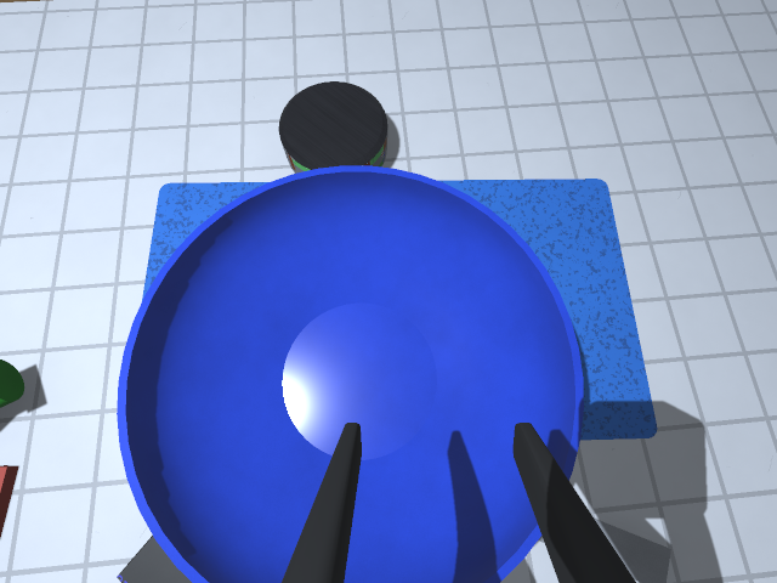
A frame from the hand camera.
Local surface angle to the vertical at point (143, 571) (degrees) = 90
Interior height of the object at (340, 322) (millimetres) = 73
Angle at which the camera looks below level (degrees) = 73
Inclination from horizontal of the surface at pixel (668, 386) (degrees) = 0
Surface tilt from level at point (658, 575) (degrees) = 0
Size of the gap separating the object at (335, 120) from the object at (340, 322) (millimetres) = 37
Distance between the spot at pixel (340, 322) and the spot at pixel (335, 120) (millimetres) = 156
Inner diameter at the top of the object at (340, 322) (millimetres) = 240
